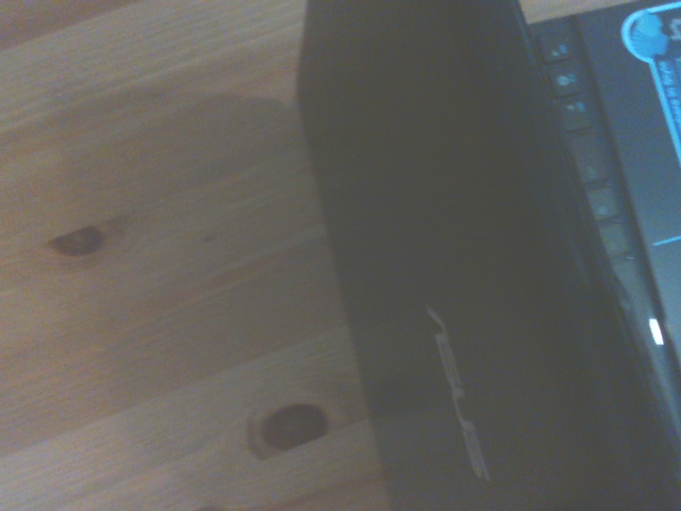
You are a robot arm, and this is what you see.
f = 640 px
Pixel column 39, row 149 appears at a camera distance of thirty-three centimetres.
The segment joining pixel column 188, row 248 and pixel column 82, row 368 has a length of eight centimetres.
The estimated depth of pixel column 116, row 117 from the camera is thirty-three centimetres.
